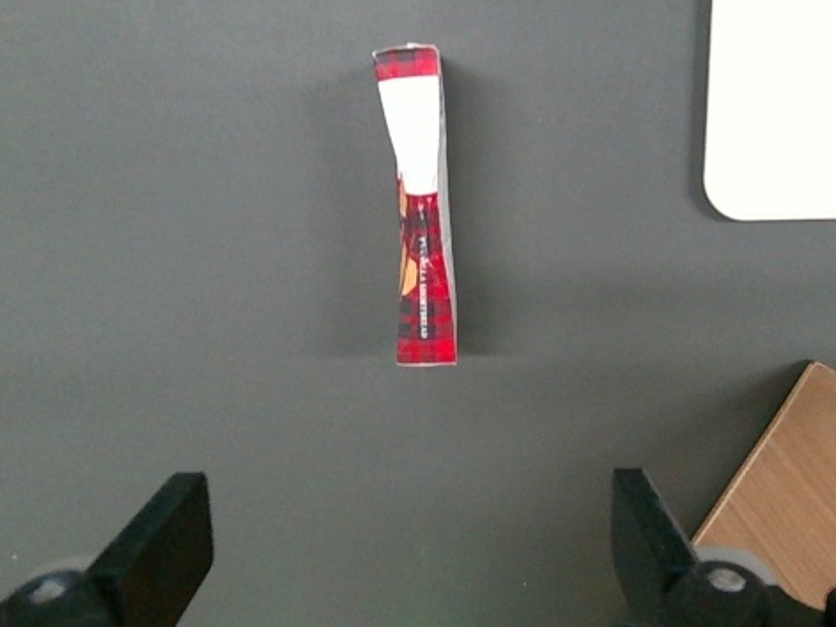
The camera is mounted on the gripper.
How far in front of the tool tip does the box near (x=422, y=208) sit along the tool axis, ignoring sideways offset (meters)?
0.285 m
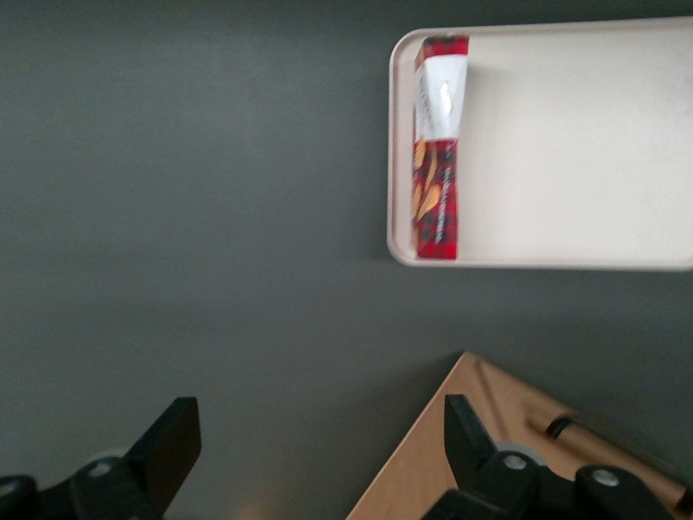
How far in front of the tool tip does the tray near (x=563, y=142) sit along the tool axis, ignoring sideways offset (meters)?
0.336 m
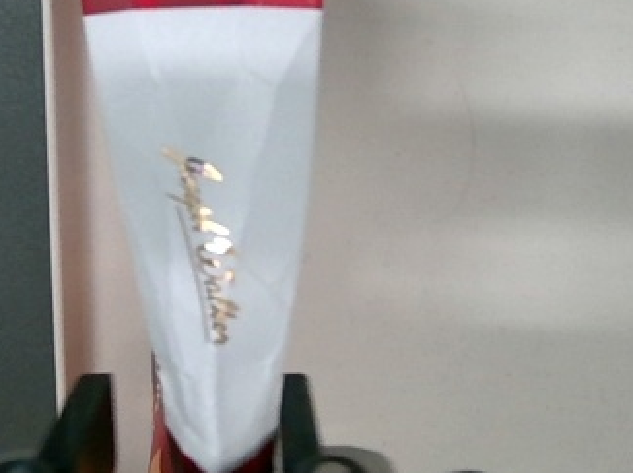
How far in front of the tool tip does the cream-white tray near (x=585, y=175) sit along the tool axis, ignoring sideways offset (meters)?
0.062 m
